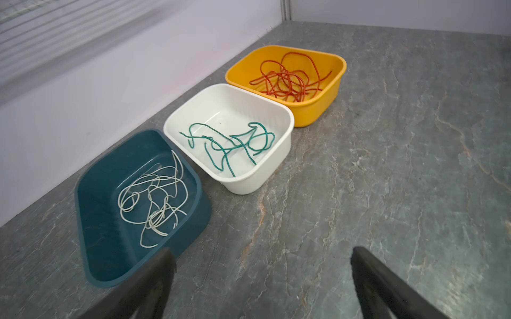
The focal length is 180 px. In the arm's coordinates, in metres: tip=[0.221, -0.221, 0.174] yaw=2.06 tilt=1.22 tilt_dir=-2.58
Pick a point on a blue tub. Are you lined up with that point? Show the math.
Blue tub: pixel (114, 255)
Spot straight below the gripper: (285, 300)
Error right in the image ≈ -0.238 m
Error up in the image ≈ 0.054 m
Image right, in the arm's axes = (cos(yaw), sin(yaw)) = (cos(2.06), sin(2.06)) = (-0.470, 0.883)
Image up, in the arm's axes = (-sin(yaw), cos(yaw)) = (-0.883, -0.470)
Move = error right × image right + error up × image up = -0.238 × (-0.470, 0.883) + 0.054 × (-0.883, -0.470) = (0.064, -0.236) m
New position = tip + move = (0.221, -0.221) + (0.064, -0.236) = (0.285, -0.457) m
Length of the move = √(0.064² + (-0.236)²) = 0.245 m
Lined up (within 0.02 m)? 0.245 ≥ 0.02, so no
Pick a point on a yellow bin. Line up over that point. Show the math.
Yellow bin: pixel (307, 110)
Spot straight below the gripper: (285, 300)
Error right in the image ≈ 0.072 m
Error up in the image ≈ 0.240 m
Image right, in the arm's axes = (cos(yaw), sin(yaw)) = (cos(2.06), sin(2.06)) = (-0.470, 0.883)
Image up, in the arm's axes = (-sin(yaw), cos(yaw)) = (-0.883, -0.470)
Move = error right × image right + error up × image up = 0.072 × (-0.470, 0.883) + 0.240 × (-0.883, -0.470) = (-0.246, -0.049) m
New position = tip + move = (0.221, -0.221) + (-0.246, -0.049) = (-0.025, -0.270) m
Length of the move = √((-0.246)² + (-0.049)²) = 0.251 m
Lined up already (within 0.02 m)? 0.251 ≥ 0.02, so no
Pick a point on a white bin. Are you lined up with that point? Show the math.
White bin: pixel (224, 106)
Spot straight below the gripper: (285, 300)
Error right in the image ≈ -0.102 m
Error up in the image ≈ 0.349 m
Image right, in the arm's axes = (cos(yaw), sin(yaw)) = (cos(2.06), sin(2.06)) = (-0.470, 0.883)
Image up, in the arm's axes = (-sin(yaw), cos(yaw)) = (-0.883, -0.470)
Move = error right × image right + error up × image up = -0.102 × (-0.470, 0.883) + 0.349 × (-0.883, -0.470) = (-0.260, -0.254) m
New position = tip + move = (0.221, -0.221) + (-0.260, -0.254) = (-0.039, -0.475) m
Length of the move = √((-0.260)² + (-0.254)²) = 0.363 m
Lined up (within 0.02 m)? 0.363 ≥ 0.02, so no
